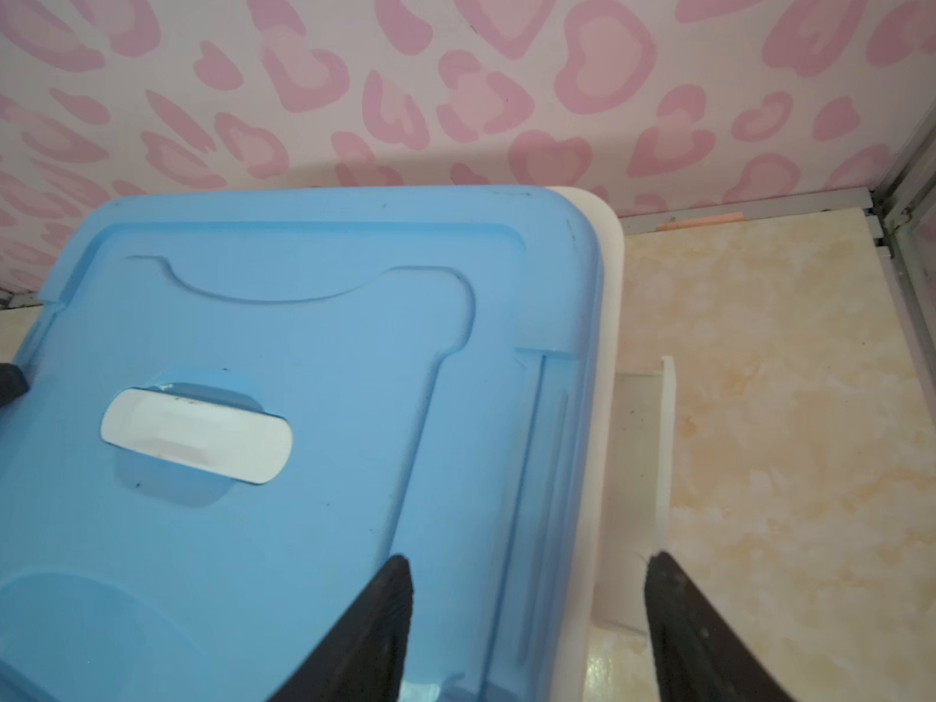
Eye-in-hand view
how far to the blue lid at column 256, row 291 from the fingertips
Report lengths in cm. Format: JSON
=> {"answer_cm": 18.1}
